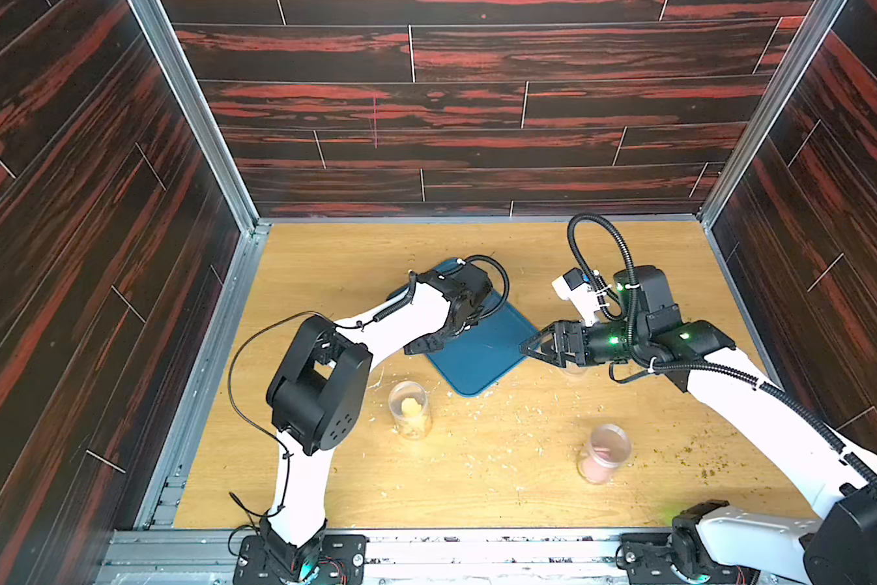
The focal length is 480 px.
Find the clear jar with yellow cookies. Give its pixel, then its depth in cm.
(409, 402), 86.4 cm
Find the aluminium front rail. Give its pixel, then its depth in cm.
(414, 570), 75.1 cm
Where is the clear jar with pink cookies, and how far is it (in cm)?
(600, 461), 75.5 cm
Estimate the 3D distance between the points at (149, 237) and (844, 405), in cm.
126.4
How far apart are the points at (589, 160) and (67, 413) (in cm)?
106.4
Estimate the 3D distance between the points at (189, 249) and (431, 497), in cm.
69.5
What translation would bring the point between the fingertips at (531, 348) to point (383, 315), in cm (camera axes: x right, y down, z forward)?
-21.2, -7.1, -17.4
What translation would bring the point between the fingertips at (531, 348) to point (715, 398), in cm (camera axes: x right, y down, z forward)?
16.9, 1.5, -23.3
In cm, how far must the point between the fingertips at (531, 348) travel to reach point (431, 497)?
31.5
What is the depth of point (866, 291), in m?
0.769
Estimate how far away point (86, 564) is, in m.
0.721
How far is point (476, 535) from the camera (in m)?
0.784
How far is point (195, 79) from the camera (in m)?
0.962
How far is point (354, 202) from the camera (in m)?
1.200
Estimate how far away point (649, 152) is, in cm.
108.5
